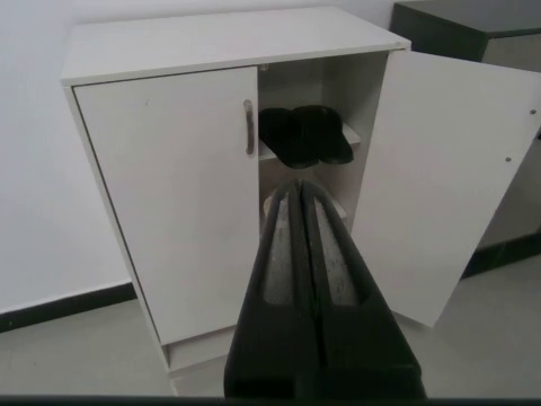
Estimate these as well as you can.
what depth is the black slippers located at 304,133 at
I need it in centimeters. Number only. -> 65
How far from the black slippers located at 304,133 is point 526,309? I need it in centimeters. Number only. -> 84
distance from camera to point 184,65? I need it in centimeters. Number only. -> 43
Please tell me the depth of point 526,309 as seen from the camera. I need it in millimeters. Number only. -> 1007
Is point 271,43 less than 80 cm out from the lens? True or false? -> true
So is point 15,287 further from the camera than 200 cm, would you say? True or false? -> false
